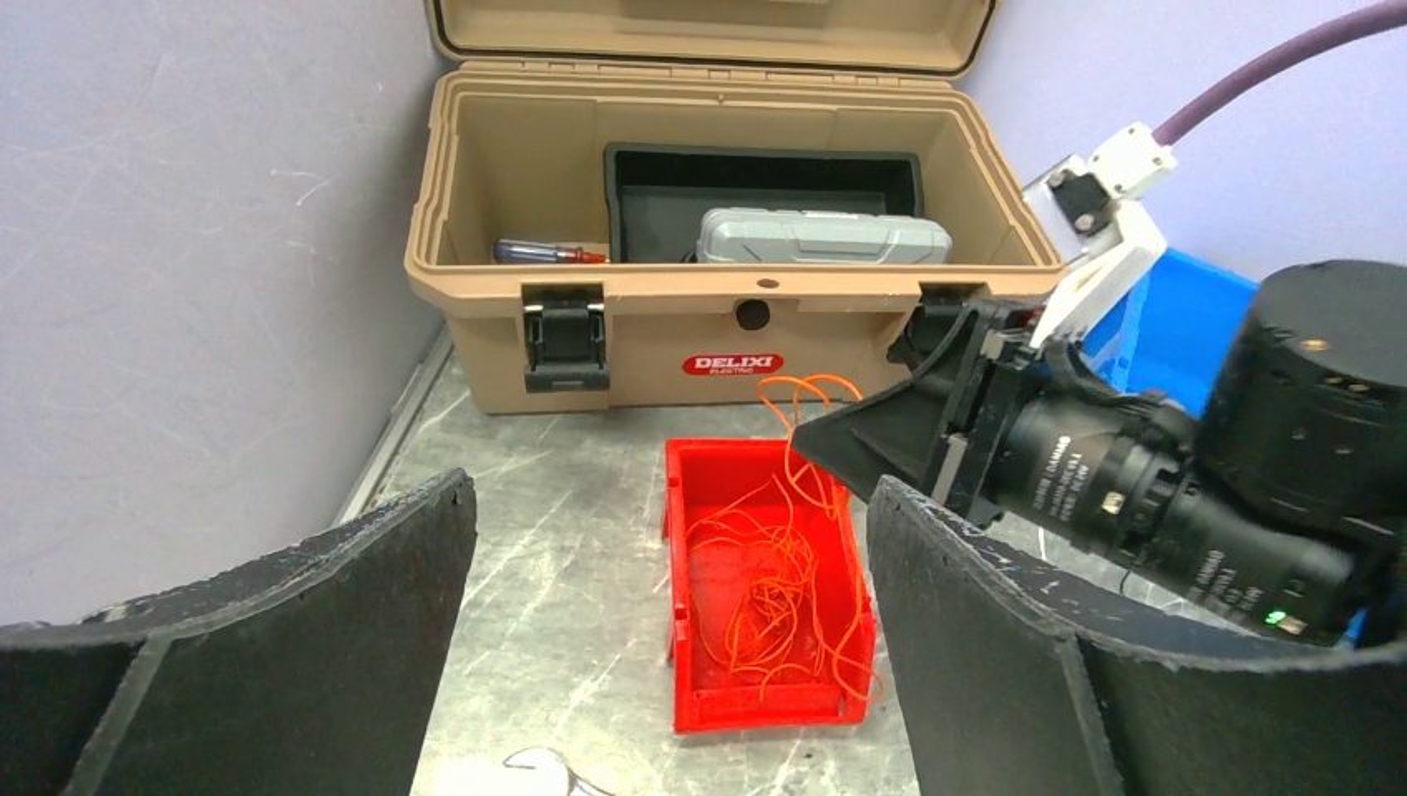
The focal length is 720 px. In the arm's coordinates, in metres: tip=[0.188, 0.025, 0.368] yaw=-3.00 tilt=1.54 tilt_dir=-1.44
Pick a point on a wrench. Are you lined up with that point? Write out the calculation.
Wrench: at (540, 758)
Spot straight below the gripper: (613, 789)
Error right in the image ≈ -0.046 m
Error up in the image ≈ 0.016 m
Image right, in the arm's axes = (cos(yaw), sin(yaw)) = (cos(-3.00), sin(-3.00)) = (-0.990, -0.141)
Image up, in the arm's axes = (-sin(yaw), cos(yaw)) = (0.141, -0.990)
Move = error right * image right + error up * image up = -0.046 * (-0.990, -0.141) + 0.016 * (0.141, -0.990) = (0.048, -0.009) m
New position = tip + move = (0.188, 0.025) + (0.048, -0.009) = (0.236, 0.016) m
Length of the move = sqrt(0.048^2 + (-0.009)^2) = 0.049 m
Lined up (within 0.02 m)? 0.049 >= 0.02, so no
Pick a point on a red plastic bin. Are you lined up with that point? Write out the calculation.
Red plastic bin: at (715, 468)
Spot straight below the gripper: (613, 789)
Error right in the image ≈ 0.055 m
Error up in the image ≈ 0.196 m
Image right, in the arm's axes = (cos(yaw), sin(yaw)) = (cos(-3.00), sin(-3.00)) = (-0.990, -0.141)
Image up, in the arm's axes = (-sin(yaw), cos(yaw)) = (0.141, -0.990)
Move = error right * image right + error up * image up = 0.055 * (-0.990, -0.141) + 0.196 * (0.141, -0.990) = (-0.027, -0.202) m
New position = tip + move = (0.188, 0.025) + (-0.027, -0.202) = (0.161, -0.177) m
Length of the move = sqrt((-0.027)^2 + (-0.202)^2) = 0.204 m
Lined up (within 0.02 m)? 0.204 >= 0.02, so no
